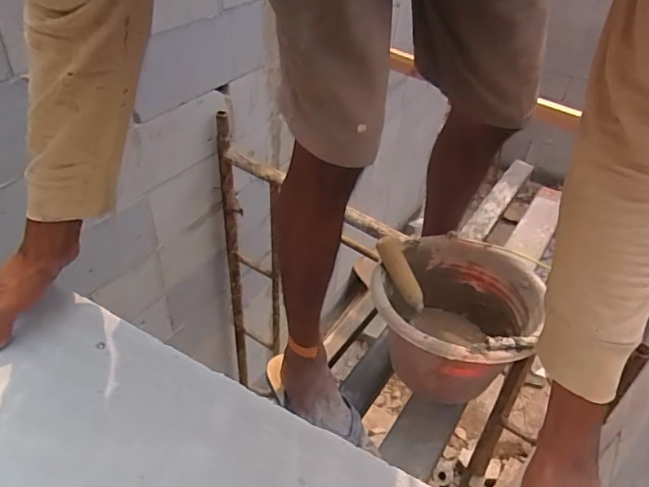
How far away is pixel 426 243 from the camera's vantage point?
3.234ft

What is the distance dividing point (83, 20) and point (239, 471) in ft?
1.313

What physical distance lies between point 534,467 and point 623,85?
0.288 metres

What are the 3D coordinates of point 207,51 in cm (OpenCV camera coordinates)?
(-35.3, -57.7, 153.9)

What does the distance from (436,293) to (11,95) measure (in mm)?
955

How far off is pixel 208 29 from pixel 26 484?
1365mm

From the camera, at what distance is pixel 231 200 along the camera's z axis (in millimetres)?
1829

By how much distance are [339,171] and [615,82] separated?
0.363 m

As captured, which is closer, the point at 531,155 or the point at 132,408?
the point at 132,408

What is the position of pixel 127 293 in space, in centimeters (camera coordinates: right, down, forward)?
(-60.5, 15.5, 157.1)

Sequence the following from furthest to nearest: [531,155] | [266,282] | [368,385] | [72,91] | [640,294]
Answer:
[266,282] → [531,155] → [368,385] → [72,91] → [640,294]

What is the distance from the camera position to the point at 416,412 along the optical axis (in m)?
0.883

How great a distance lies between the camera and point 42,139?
1.515ft

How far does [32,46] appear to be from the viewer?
422 millimetres

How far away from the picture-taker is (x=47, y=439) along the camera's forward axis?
491 millimetres

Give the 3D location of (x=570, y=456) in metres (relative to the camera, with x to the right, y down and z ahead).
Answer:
(0.187, 0.162, 0.390)

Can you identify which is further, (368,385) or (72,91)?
(368,385)

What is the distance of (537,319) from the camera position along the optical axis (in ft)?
2.807

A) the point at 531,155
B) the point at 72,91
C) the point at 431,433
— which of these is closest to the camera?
the point at 72,91

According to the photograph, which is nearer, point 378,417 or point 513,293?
point 513,293

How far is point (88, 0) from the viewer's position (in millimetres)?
384

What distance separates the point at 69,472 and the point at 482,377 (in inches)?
24.07

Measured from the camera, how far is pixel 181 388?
52.2 cm
